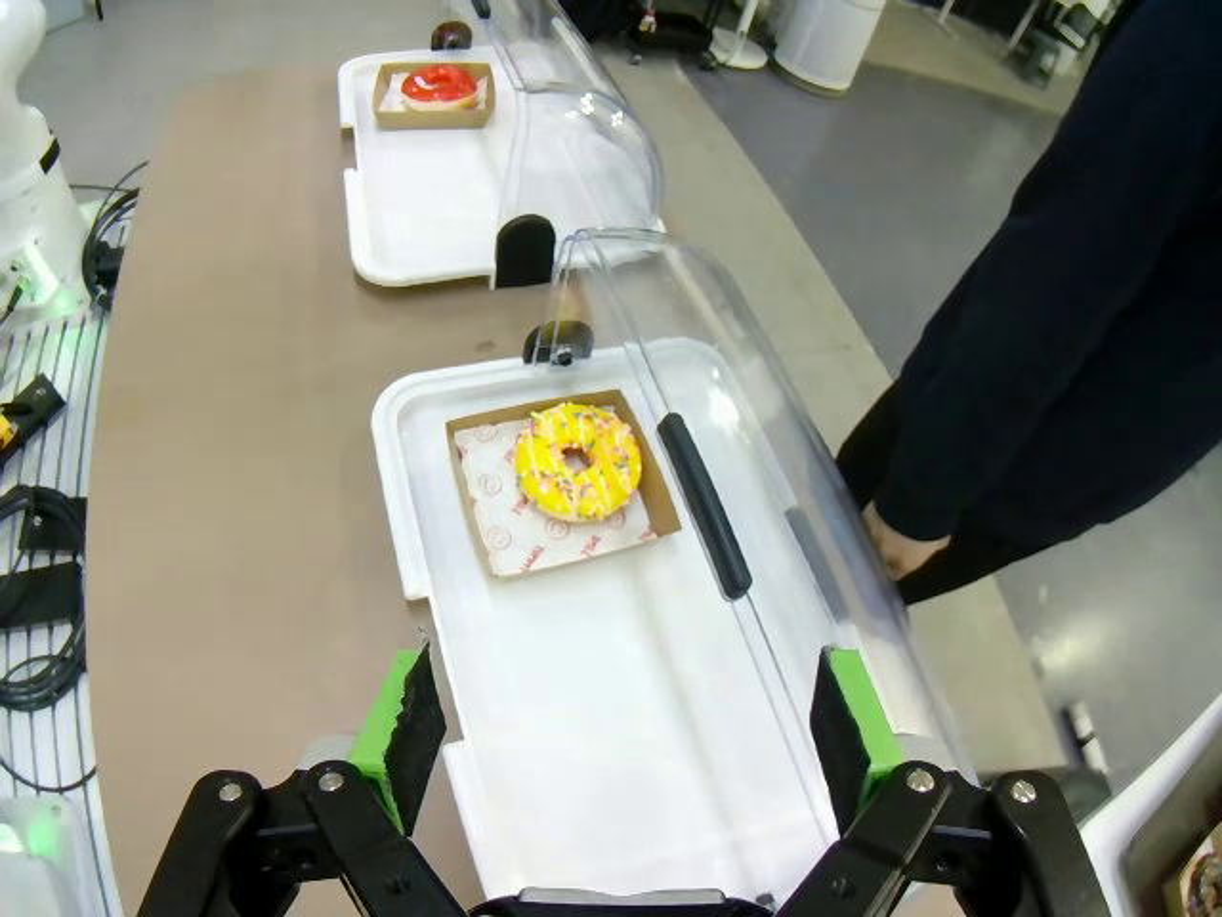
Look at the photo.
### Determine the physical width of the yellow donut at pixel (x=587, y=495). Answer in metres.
0.092

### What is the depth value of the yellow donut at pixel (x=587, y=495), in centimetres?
49.3

